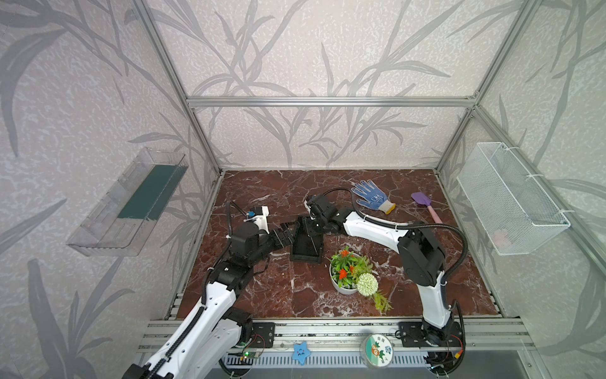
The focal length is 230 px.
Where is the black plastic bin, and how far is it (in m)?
(306, 247), 0.967 m
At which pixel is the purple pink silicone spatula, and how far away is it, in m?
(419, 197), 1.112 m
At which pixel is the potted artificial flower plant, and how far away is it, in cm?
(350, 274), 72.4 cm
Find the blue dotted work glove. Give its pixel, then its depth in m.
(375, 199), 1.108 m
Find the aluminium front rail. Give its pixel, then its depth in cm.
(290, 329), 77.3 cm
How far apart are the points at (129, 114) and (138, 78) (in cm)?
13.1
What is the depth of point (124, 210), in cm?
67.3
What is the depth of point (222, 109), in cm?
100.8
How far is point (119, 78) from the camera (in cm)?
66.8
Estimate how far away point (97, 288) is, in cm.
59.8
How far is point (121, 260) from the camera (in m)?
0.677
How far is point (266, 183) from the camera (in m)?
1.185
